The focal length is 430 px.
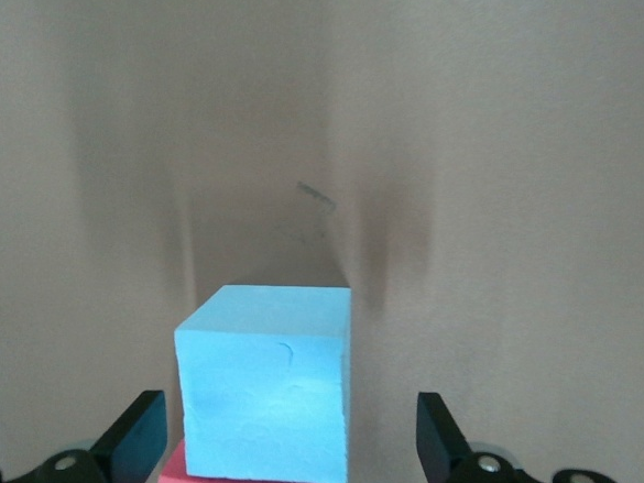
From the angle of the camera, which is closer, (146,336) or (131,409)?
(131,409)

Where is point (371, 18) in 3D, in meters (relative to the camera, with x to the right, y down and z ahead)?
(0.021, -0.093, 0.180)

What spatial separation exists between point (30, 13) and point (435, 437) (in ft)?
0.783

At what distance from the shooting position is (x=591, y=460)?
0.206m

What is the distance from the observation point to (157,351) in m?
0.214

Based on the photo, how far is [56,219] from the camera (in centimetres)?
20.7

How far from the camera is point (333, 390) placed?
0.135 meters

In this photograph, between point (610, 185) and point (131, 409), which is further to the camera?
point (610, 185)

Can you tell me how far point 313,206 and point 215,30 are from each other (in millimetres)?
87

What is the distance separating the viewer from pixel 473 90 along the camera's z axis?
182 millimetres

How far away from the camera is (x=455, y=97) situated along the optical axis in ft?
0.600

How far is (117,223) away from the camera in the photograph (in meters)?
0.205

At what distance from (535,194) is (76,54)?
8.42 inches

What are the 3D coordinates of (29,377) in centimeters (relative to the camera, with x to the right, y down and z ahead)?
(-15.8, 7.3, 22.4)

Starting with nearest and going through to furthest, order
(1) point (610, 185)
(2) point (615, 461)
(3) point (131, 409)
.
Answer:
(3) point (131, 409) < (1) point (610, 185) < (2) point (615, 461)

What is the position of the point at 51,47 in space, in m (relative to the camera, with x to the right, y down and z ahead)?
(-0.122, -0.088, 0.193)

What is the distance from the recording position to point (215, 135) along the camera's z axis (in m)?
0.194

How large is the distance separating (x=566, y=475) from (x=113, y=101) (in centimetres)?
21.6

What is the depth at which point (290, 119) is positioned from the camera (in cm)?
19.0

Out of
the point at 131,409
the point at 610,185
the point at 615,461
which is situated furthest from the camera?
the point at 615,461

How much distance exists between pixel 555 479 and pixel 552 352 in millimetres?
114

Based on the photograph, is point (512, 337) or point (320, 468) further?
point (512, 337)

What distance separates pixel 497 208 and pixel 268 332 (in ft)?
0.385
